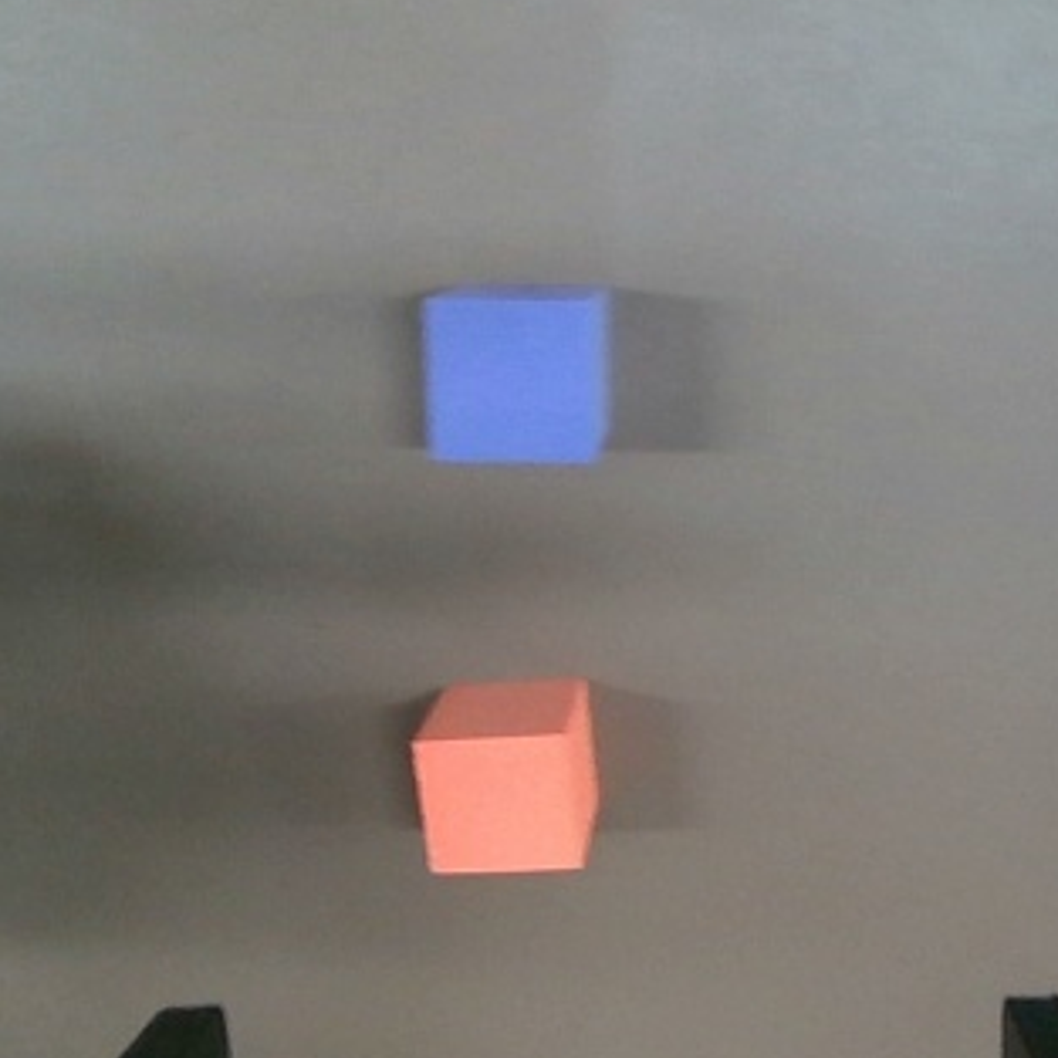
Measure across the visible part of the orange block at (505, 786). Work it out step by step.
Physical size ≈ 7.9 cm
Edges: (505, 684), (505, 870)
Size in the image = 870 − 684 = 186 px
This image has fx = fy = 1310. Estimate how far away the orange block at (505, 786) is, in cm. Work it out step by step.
Depth = focal length × physical size ÷ size in the image = 1310 × 7.9 ÷ 186 = 55.6 cm
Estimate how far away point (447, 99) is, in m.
0.504
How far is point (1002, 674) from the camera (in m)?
0.568
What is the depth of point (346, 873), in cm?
61.3
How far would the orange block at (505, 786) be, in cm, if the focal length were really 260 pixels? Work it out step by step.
Depth = focal length × physical size ÷ size in the image = 260 × 7.9 ÷ 186 = 11.0 cm
